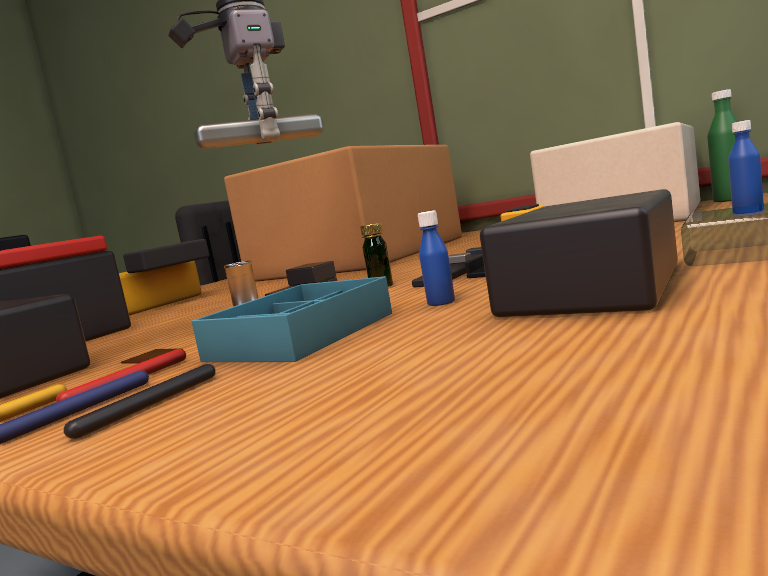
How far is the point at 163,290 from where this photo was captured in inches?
46.71

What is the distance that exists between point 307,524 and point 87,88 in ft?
8.94

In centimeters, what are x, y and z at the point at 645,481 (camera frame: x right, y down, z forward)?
(10.7, 7.9, 23.7)

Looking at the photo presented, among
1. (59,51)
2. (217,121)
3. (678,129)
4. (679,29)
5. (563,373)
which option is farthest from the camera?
(59,51)

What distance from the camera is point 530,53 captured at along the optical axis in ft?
5.03

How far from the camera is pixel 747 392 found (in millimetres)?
303

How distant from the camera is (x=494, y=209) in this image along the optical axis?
5.430 feet

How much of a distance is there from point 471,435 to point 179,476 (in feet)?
0.54

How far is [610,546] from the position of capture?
20.1cm

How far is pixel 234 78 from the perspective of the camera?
2061mm

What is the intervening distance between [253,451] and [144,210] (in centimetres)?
235.9

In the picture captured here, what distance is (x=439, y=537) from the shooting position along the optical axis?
0.22 meters

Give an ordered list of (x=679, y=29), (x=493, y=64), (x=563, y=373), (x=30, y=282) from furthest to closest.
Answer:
(x=493, y=64)
(x=679, y=29)
(x=30, y=282)
(x=563, y=373)

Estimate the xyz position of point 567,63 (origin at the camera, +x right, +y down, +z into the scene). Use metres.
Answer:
(0.472, -0.578, 1.493)

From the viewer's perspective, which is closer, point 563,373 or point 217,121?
point 563,373

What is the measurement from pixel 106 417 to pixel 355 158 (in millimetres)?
813

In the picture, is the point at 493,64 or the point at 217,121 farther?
the point at 217,121

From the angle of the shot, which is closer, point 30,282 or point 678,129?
point 30,282

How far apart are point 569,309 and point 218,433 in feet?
1.05

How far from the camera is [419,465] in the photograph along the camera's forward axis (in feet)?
0.94

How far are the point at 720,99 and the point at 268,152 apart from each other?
1.39 metres

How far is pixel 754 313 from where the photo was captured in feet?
1.43

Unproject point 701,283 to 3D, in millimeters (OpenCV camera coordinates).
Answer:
(308, -4, 563)
